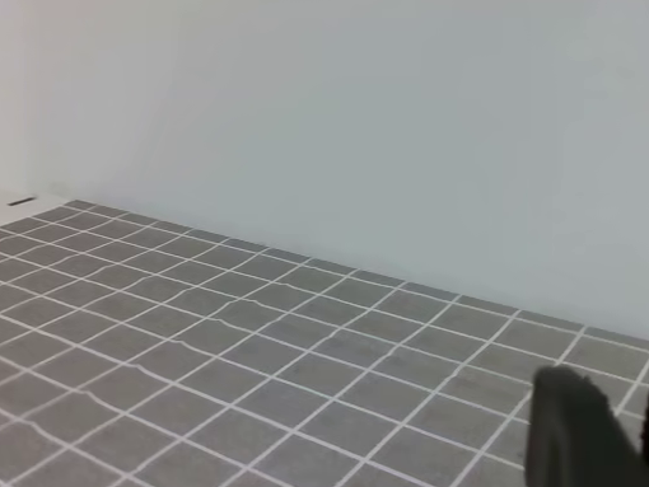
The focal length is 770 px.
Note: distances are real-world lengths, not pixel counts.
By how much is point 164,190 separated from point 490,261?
0.341m

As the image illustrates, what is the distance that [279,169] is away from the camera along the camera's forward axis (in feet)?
2.172

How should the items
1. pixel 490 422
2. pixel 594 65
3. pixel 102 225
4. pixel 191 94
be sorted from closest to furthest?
pixel 490 422
pixel 594 65
pixel 191 94
pixel 102 225

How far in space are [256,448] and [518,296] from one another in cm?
24.8

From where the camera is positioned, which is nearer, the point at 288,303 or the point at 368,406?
the point at 368,406

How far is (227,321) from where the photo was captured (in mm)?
554

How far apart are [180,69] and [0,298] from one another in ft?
0.814

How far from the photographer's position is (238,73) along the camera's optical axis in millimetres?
653

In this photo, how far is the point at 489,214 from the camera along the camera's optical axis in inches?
22.07

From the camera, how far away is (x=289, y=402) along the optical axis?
0.453m

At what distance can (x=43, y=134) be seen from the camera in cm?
84.3

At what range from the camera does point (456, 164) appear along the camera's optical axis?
0.562 metres

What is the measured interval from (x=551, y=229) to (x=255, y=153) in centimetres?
26.4

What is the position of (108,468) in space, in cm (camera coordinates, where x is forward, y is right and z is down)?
(39.8, -11.1, 11.6)

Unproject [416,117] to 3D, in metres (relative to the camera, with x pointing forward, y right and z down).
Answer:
(0.568, 0.067, -0.092)

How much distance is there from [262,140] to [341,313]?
0.182 m

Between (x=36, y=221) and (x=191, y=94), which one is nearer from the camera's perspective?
(x=191, y=94)

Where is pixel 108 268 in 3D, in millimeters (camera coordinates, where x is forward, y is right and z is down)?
(654, -182, 22)

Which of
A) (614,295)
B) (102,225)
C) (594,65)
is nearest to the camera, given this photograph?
(594,65)

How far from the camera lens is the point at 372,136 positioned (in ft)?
1.954

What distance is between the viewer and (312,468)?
1.291 feet

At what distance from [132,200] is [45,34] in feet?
0.604

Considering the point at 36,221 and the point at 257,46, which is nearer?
the point at 257,46
